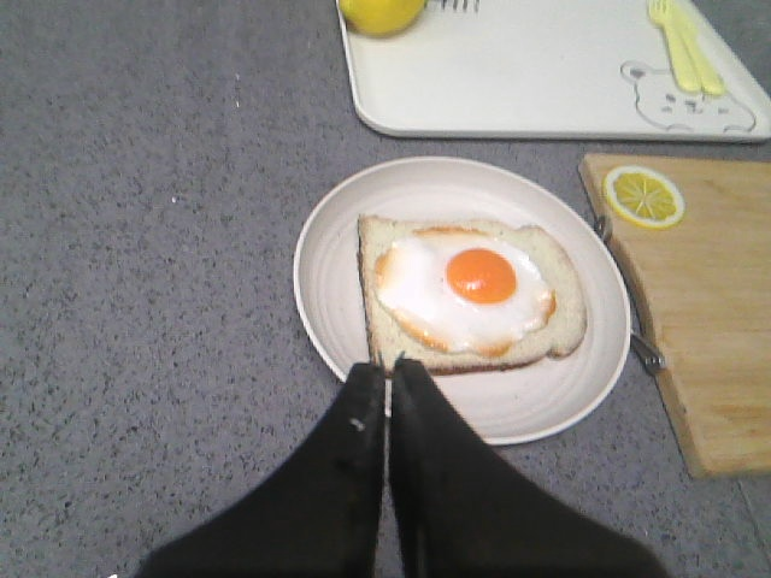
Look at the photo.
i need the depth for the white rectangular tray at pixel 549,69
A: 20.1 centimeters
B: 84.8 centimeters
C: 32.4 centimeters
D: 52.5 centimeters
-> D
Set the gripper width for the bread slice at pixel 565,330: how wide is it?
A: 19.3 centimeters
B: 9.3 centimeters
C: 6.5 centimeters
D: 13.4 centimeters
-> D
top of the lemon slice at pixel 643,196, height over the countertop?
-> 1.8 centimeters
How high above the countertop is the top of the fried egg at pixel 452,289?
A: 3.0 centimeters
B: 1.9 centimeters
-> A
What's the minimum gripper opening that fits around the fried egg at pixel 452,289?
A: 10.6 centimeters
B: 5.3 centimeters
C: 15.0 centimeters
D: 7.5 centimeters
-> A
